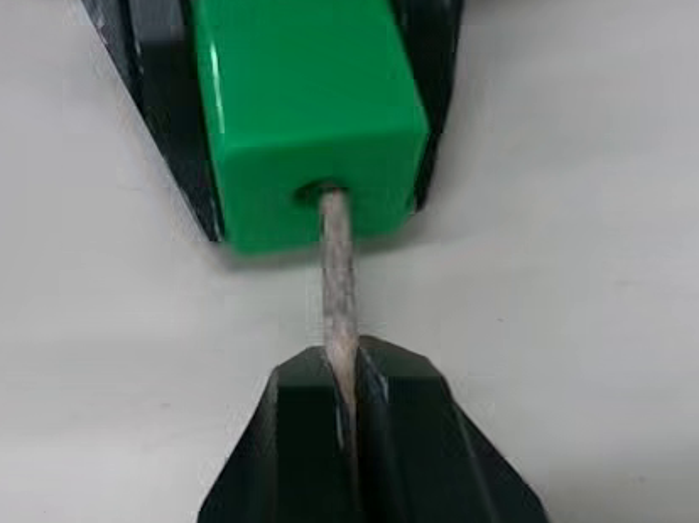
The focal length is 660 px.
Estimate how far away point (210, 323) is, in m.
0.12
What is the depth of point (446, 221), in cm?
12.0
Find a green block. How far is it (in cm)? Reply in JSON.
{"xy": [306, 78], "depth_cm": 9.6}
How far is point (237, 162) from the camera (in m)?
0.09
